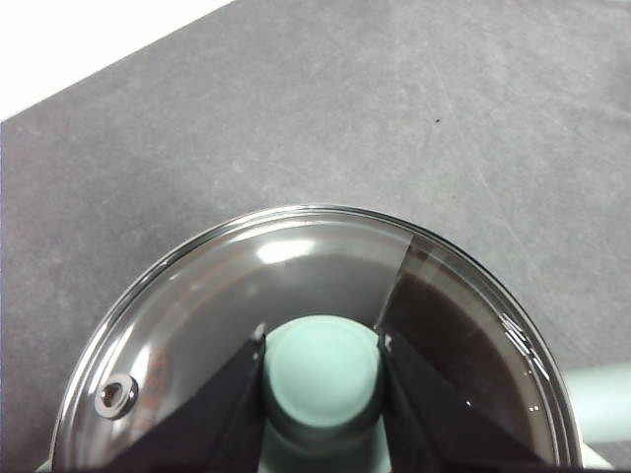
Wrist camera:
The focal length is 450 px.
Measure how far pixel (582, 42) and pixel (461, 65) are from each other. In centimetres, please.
About 15 centimetres, straight-line.
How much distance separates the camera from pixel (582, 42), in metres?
It's about 0.49 metres away.
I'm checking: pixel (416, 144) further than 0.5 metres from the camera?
No.
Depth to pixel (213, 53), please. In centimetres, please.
47 centimetres or so.
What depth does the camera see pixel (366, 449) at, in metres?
Looks like 0.10 metres.
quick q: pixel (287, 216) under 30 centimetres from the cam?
Yes.
